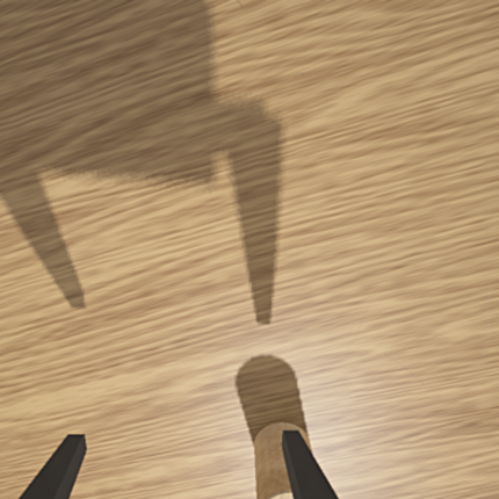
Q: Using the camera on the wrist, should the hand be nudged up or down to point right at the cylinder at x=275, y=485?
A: Down
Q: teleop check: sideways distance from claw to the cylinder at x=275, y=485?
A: Right: 1.4 inches
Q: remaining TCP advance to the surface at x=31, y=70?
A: 2.1 inches
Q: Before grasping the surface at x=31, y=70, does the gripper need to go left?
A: Yes
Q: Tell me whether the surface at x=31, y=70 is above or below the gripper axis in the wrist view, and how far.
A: Up: 5.0 inches
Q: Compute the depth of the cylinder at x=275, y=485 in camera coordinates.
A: 5.8 inches
